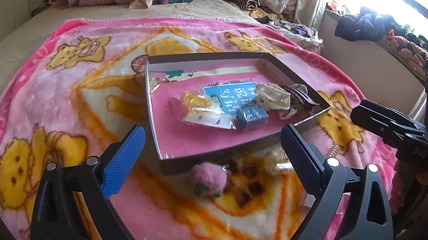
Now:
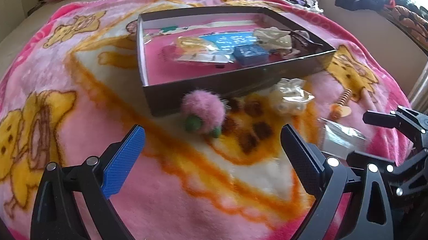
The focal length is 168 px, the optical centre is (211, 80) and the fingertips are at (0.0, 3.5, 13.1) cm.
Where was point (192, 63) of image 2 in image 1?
[198, 125]
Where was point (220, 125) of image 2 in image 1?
[222, 189]
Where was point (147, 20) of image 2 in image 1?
[153, 63]
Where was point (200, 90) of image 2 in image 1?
[208, 163]
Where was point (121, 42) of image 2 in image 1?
[128, 84]
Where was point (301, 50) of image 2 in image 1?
[298, 108]
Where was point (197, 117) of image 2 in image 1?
[205, 186]
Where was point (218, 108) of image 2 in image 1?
[222, 179]
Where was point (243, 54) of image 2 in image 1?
[245, 118]
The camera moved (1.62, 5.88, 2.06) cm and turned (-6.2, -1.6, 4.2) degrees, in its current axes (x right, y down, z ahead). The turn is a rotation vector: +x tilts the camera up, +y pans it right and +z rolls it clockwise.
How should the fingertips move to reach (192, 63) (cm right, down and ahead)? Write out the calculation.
Same point in image 1: (198, 125)
Lens distortion: small
Corrected for the turn = (198, 125) rotated by (6.2, 1.6, -4.2) degrees = (206, 107)
Shift in y = 107 − 63 = 44 px
Pixels from centre = 107 − 80 = 27 px
Depth = (focal length × move down − pixels from centre × move ahead) ÷ shift = (168 × 5.88 − 27 × 2.06) ÷ 44 = (987.84 − 55.62) ÷ 44 = 932.22 ÷ 44 = 21.2 cm
Right of the camera ≈ -2.4 cm
Down from the camera ≈ -2.3 cm
Offset = (right, down, depth) − fingertips = (-2.4, -2.3, 21.2) − (0.0, 3.5, 13.1) = (-2.4, -5.8, 8.1) cm
If I closed now, would that point be between the fingertips? no
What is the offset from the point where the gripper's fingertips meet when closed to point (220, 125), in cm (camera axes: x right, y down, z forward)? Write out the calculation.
Same point in image 1: (222, 189)
Lens distortion: too large to triangulate
Depth by eye ≈ 13.9 cm
Right of the camera = (x − centre x) × depth ÷ focal length = (220 − 211) × 13.9 ÷ 168 = 0.7 cm
Down from the camera = (y − centre y) × depth ÷ focal length = (125 − 80) × 13.9 ÷ 168 = 3.7 cm
Offset = (right, down, depth) − fingertips = (0.7, 3.7, 13.9) − (0.0, 3.5, 13.1) = (0.7, 0.2, 0.8) cm
If I closed now, would that point be between the fingertips? maybe
